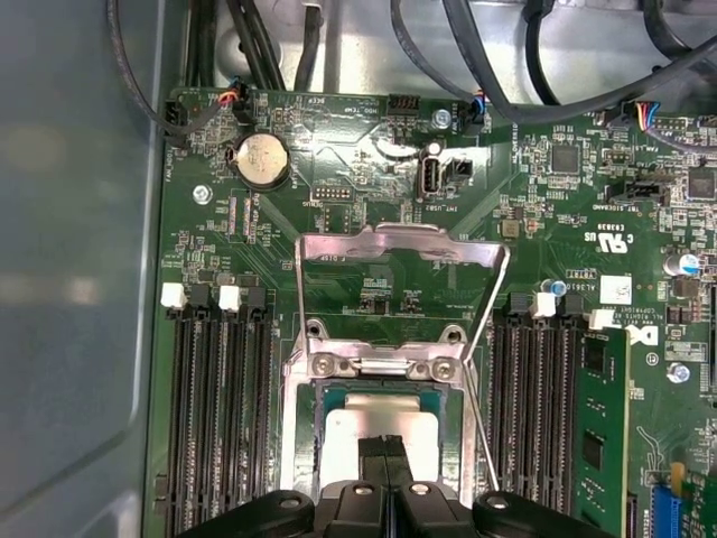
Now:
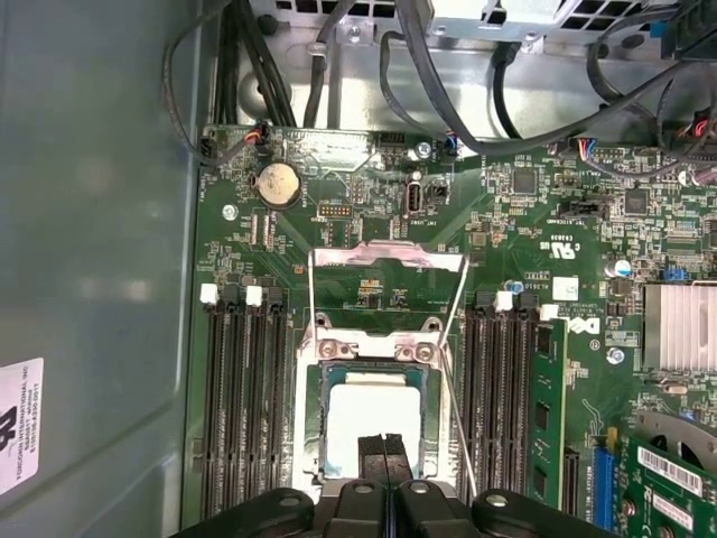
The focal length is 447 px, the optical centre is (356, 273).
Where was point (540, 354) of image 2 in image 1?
[589, 372]
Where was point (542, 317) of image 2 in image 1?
[593, 326]
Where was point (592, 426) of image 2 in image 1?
[649, 460]
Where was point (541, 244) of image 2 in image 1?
[586, 235]
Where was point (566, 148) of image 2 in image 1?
[617, 116]
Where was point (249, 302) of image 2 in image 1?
[223, 305]
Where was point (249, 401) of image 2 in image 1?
[225, 430]
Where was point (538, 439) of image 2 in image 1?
[586, 479]
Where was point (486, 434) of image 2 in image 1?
[520, 470]
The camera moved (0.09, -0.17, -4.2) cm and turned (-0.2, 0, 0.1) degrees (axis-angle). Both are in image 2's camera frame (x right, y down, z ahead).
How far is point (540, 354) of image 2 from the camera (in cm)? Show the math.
Same point in image 1: (589, 372)
Lens distortion: small
Without the rotation = (589, 372) rotated by (0.2, 0, -0.1) degrees = (589, 370)
Shift in x = 589 - 540 = 49 px
Pixels from centre = 589 - 356 = 233 px
Depth = (focal length * move right - pixels from centre * move ahead) / shift = (447 * 0.09 - 233 * (-4.2)) / 49 = (40.23 - (-978.6)) / 49 = 1018.83 / 49 = 20.8 cm
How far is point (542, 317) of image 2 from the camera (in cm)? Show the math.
Same point in image 1: (593, 326)
Lens distortion: small
Without the rotation = (593, 326) rotated by (0.2, 0, -0.1) degrees = (593, 324)
Shift in x = 593 - 542 = 51 px
Pixels from centre = 593 - 356 = 237 px
Depth = (focal length * move right - pixels from centre * move ahead) / shift = (447 * 0.09 - 237 * (-4.2)) / 51 = (40.23 - (-995.4)) / 51 = 1035.63 / 51 = 20.3 cm
